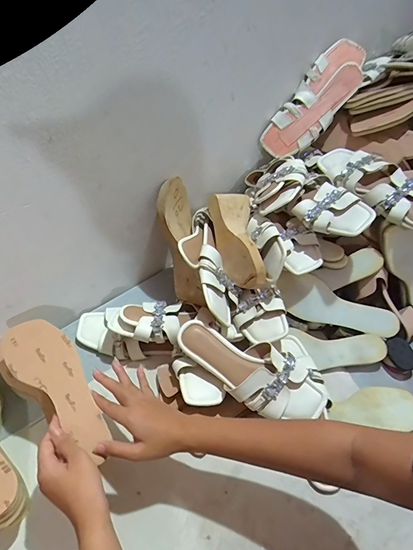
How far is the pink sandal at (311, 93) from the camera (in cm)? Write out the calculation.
Edge pixels: (360, 45), (271, 156)
Physical size ≈ 29.0 cm
Apparent size = √((360 - 271)² + (156 - 45)²) = 142 px
Focal length ≈ 340 px
Depth = focal length · physical size / apparent size = 340 · 29.0 / 142 = 69.4 cm
